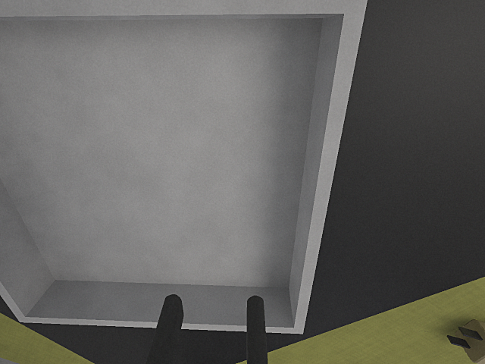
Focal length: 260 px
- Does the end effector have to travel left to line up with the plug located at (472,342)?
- No
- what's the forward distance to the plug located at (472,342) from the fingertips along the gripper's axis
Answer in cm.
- About 5.4 centimetres
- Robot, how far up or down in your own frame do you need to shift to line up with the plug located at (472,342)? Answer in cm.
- Down: 12.3 centimetres
